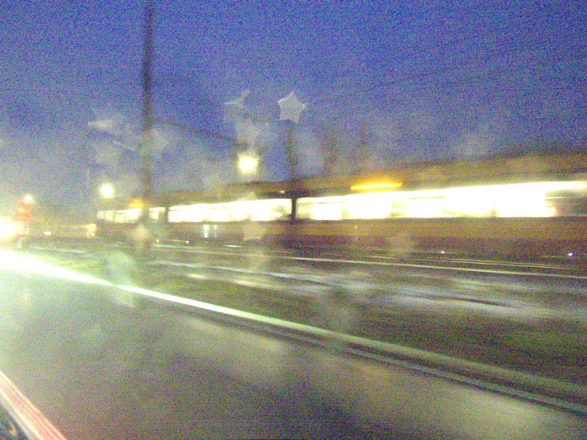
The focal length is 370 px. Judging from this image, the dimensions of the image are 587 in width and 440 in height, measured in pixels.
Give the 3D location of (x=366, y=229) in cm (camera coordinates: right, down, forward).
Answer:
(303, 39, 1541)

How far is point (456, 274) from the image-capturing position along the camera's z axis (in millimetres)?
8366

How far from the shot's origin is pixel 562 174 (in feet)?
37.9

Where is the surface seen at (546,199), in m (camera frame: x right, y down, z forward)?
(7.79, -0.61, 11.68)

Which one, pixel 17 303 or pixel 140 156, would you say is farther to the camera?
pixel 17 303

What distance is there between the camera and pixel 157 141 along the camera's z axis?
2720 millimetres

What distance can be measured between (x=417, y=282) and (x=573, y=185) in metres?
6.58

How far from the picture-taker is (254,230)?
19.3 meters

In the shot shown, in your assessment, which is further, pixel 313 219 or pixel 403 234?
pixel 313 219

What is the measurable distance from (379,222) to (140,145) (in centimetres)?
1105

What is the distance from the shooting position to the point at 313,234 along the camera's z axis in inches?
674

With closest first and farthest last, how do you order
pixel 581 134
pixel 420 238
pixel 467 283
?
1. pixel 467 283
2. pixel 581 134
3. pixel 420 238

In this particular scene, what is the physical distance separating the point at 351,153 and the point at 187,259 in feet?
111

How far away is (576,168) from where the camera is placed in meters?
11.3

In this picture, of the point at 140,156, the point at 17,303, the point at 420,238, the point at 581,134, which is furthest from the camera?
the point at 17,303

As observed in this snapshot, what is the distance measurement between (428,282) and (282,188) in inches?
427

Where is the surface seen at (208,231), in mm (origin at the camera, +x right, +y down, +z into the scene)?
(-5126, 669, 21797)

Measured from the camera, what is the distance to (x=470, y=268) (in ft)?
28.6

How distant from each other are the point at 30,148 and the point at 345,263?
21.0 m

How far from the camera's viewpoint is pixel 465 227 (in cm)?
1308

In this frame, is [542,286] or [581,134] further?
[581,134]

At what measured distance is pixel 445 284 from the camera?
8.24 meters

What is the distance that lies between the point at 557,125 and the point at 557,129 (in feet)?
0.30
